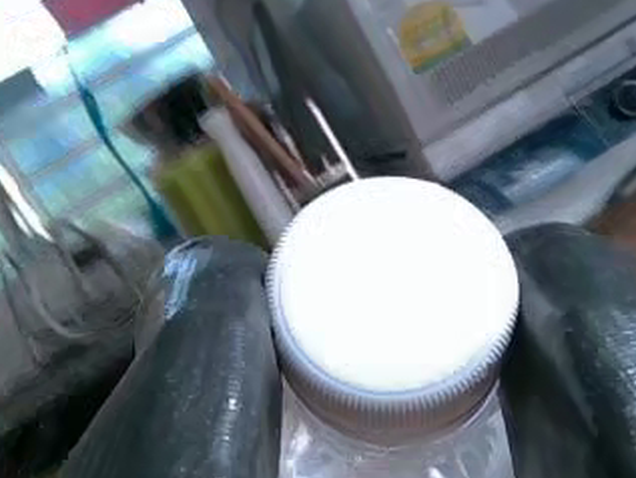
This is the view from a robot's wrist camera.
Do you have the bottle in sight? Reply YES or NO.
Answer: YES
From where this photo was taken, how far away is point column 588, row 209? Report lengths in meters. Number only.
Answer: 1.063
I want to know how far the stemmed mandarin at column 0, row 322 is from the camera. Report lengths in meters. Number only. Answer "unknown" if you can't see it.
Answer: unknown
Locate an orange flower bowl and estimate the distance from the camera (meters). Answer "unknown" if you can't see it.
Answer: unknown
